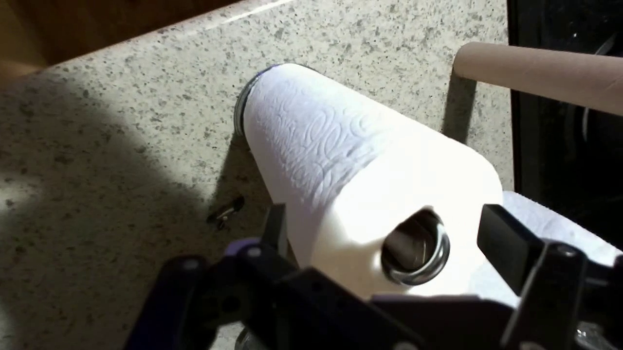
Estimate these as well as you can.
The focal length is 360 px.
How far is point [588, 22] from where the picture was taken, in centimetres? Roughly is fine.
It's roughly 49 cm from the lens.
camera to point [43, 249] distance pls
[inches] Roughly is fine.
Close to 17 in.
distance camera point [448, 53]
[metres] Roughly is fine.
Looks like 0.49 m.
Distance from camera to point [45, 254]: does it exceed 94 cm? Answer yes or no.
no
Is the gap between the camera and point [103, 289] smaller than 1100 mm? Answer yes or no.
yes
